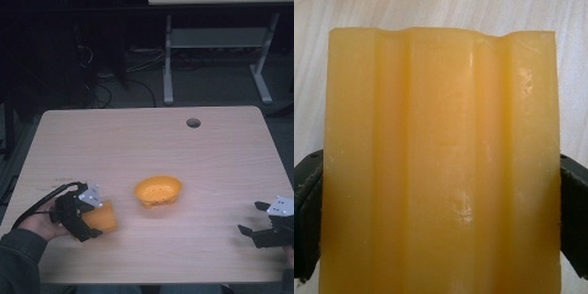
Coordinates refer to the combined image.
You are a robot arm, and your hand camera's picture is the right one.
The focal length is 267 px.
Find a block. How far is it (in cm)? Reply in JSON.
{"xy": [438, 166], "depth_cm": 7.4}
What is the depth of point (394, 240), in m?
0.074
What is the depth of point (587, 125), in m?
0.146
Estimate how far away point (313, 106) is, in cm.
15.5
